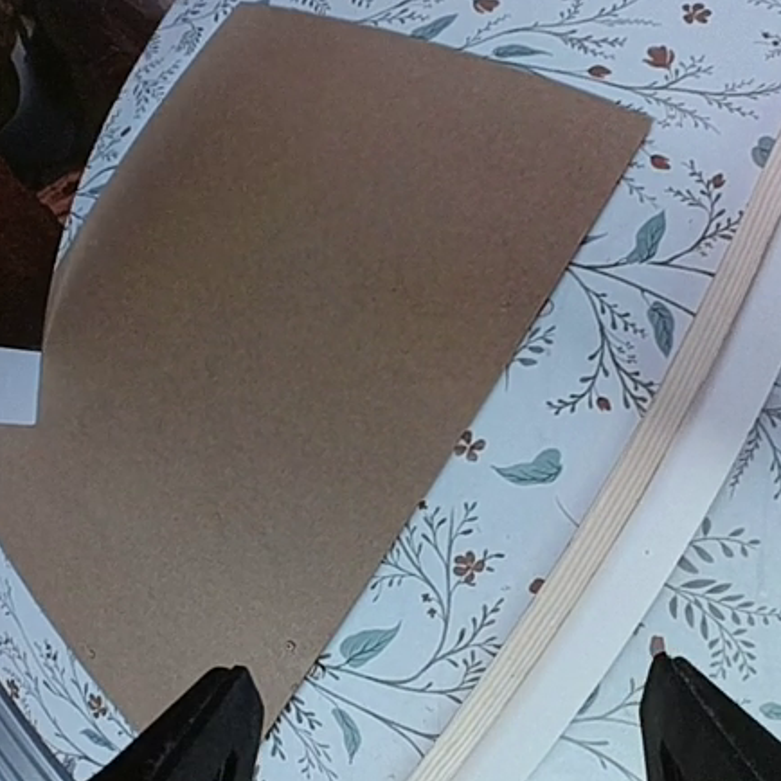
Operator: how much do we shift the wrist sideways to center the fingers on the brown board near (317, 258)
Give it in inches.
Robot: left 2 inches
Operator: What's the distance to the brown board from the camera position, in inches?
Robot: 12 inches
